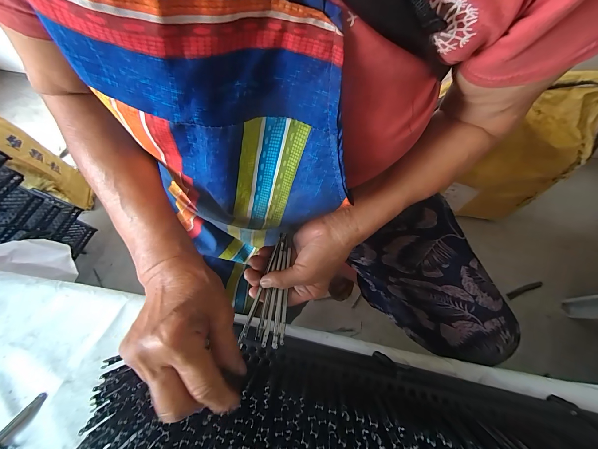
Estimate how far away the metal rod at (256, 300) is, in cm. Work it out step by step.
Edges: (284, 234), (240, 344)
True size ≈ 14.0 cm
Apparent size = √((284 - 240)² + (344 - 234)²) = 118 px
Focal length ≈ 270 px
Distance from the camera = focal length · true size / apparent size = 270 · 14.0 / 118 = 32.0 cm
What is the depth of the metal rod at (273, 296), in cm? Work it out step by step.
Edges: (285, 234), (269, 346)
True size ≈ 13.5 cm
Apparent size = √((285 - 269)² + (346 - 234)²) = 113 px
Distance from the camera = focal length · true size / apparent size = 270 · 13.5 / 113 = 32.3 cm
